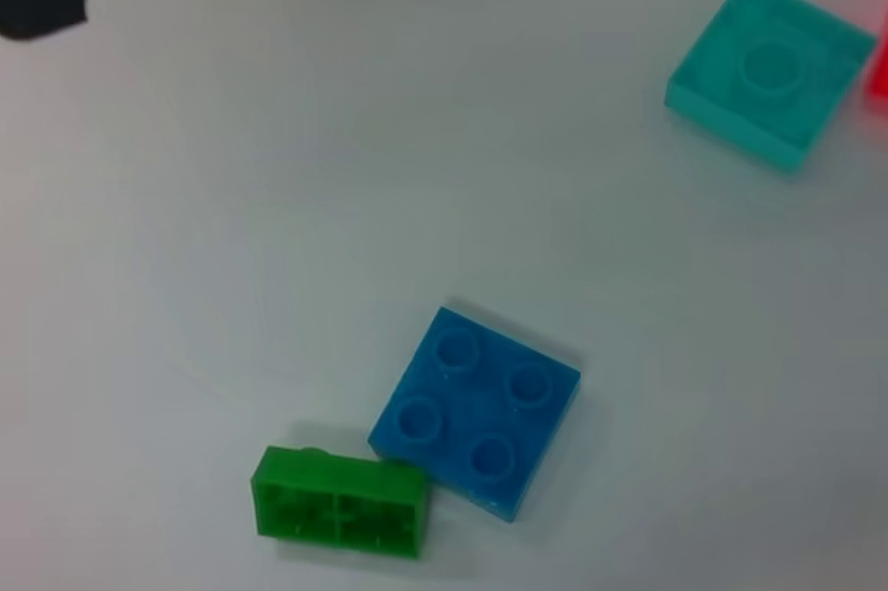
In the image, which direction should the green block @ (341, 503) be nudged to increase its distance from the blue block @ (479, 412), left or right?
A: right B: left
B: left
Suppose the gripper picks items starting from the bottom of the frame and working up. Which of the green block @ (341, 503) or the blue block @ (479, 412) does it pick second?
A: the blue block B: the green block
A: the blue block
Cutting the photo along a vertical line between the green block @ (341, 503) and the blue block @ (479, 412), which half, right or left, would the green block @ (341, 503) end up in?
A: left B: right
A: left
